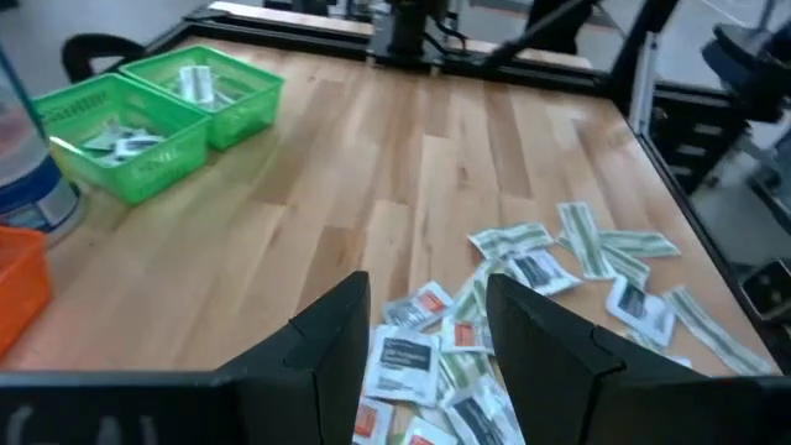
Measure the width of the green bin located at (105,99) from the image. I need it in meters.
0.157 meters
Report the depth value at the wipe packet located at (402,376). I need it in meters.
0.286 meters
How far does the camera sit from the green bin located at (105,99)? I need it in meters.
0.440 meters
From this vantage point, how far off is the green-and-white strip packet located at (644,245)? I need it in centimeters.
41.9 centimeters
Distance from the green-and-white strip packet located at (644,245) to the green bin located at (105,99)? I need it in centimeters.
60.7 centimeters
